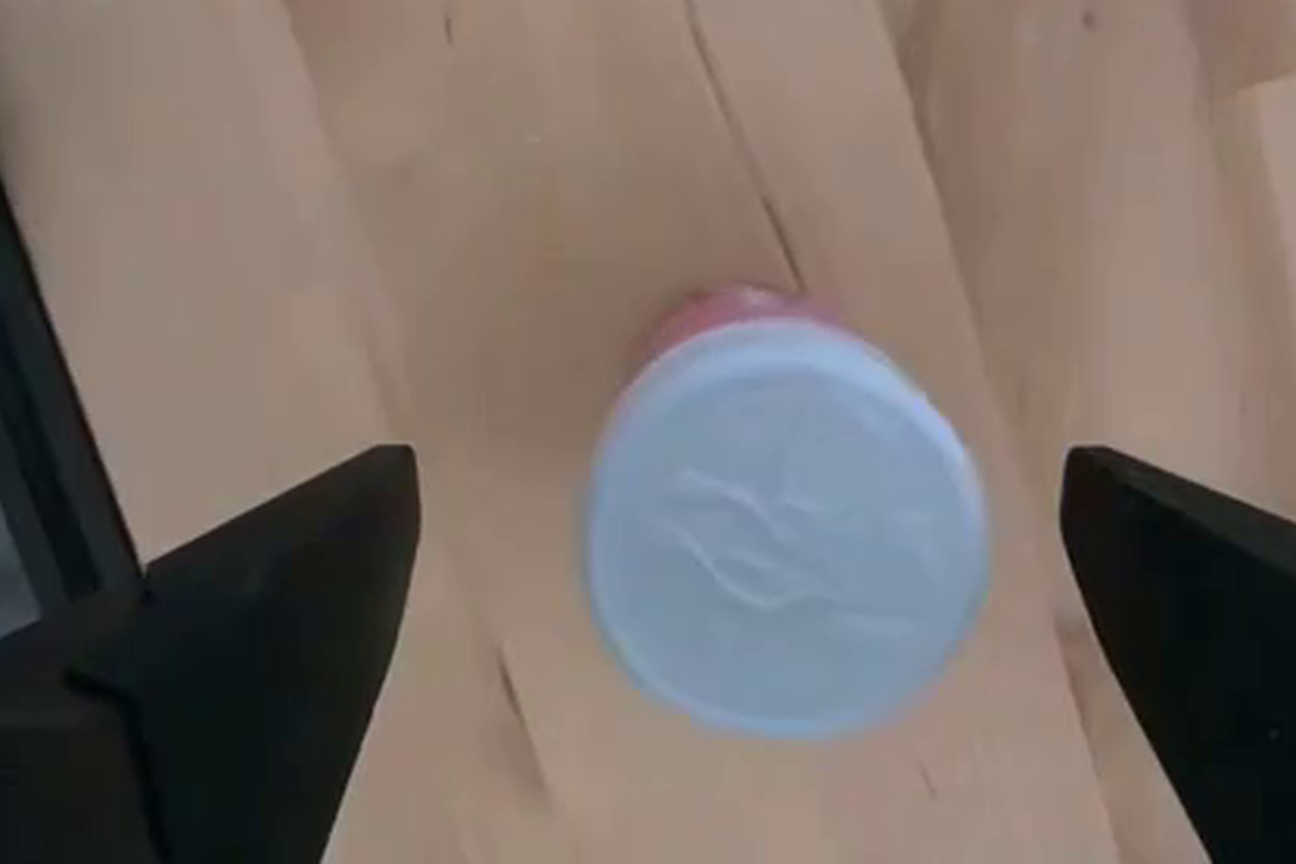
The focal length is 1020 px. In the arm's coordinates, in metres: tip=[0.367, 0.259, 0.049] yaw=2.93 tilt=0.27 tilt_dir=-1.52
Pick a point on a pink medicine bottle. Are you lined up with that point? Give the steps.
Pink medicine bottle: at (781, 536)
Going straight down, the gripper lands at: (753, 482)
Gap right in the picture ≈ 0.002 m
Gap up in the picture ≈ 0.000 m
Picture right, in the arm's axes = (cos(yaw), sin(yaw)) = (cos(2.93), sin(2.93)) = (-0.978, 0.210)
Picture up, in the arm's axes = (-sin(yaw), cos(yaw)) = (-0.210, -0.978)
Move = gap right × picture right + gap up × picture up = 0.002 × (-0.978, 0.210) + 0.000 × (-0.210, -0.978) = (-0.002, 0.000) m
Goal = tip + move = (0.367, 0.259) + (-0.002, 0.000) = (0.365, 0.259) m
Distance to move = √((-0.002)² + 0.000²) = 0.002 m
Lined up (within 0.02 m)? 0.002 < 0.02, so yes
